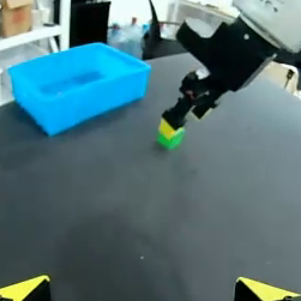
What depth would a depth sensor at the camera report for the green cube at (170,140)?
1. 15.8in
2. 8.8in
1
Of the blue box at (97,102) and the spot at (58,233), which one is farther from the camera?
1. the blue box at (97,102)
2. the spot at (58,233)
1
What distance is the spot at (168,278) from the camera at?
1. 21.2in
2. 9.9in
2
